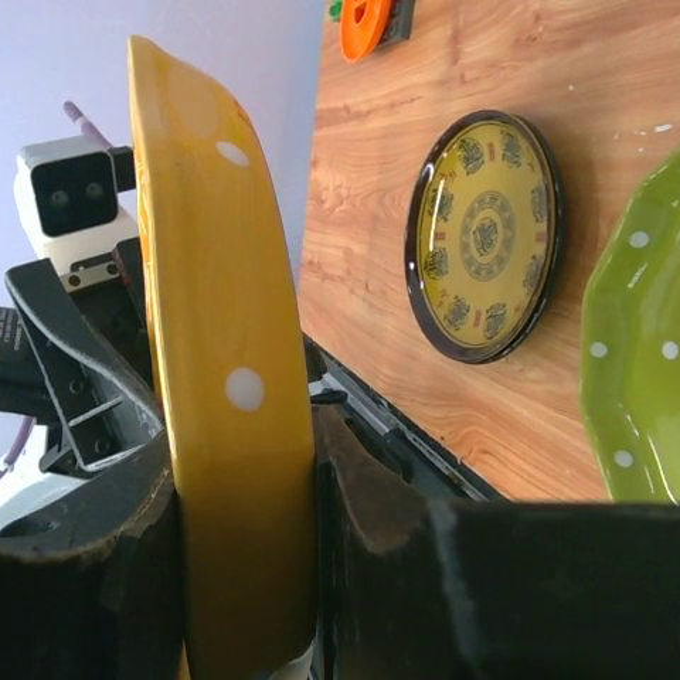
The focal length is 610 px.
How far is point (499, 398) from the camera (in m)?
0.376
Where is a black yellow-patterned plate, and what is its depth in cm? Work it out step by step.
Location: (483, 218)
Edges: (463, 361), (504, 114)
Span in pixels = √((504 − 463)² + (361 − 114)²) = 250 px
Actual span ≈ 14.8 cm
Depth = focal length × actual span / span in pixels = 610 × 14.8 / 250 = 36.1 cm
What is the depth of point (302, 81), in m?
0.750
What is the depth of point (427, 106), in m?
0.472
